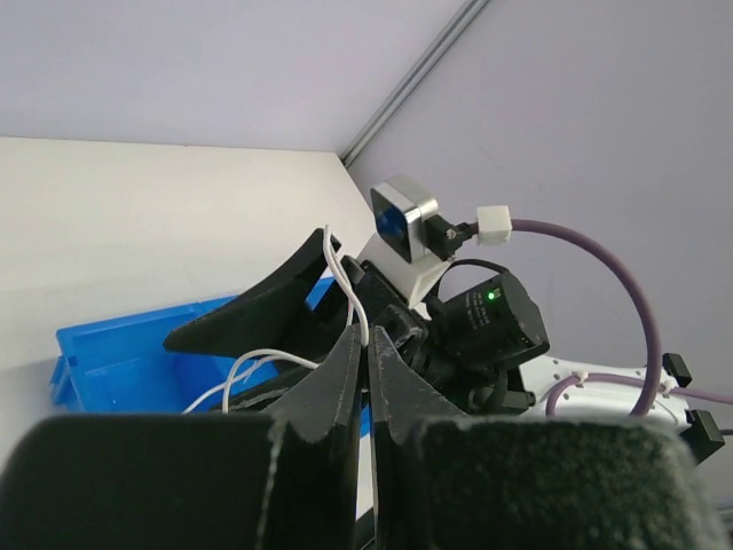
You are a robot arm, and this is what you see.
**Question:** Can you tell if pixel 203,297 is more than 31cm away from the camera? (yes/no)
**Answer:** yes

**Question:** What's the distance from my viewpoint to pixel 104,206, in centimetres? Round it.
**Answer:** 66

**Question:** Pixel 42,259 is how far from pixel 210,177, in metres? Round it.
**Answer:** 0.33

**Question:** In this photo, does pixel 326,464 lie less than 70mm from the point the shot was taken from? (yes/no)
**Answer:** yes

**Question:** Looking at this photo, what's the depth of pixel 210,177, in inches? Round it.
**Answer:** 32

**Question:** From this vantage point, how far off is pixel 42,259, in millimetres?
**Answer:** 569

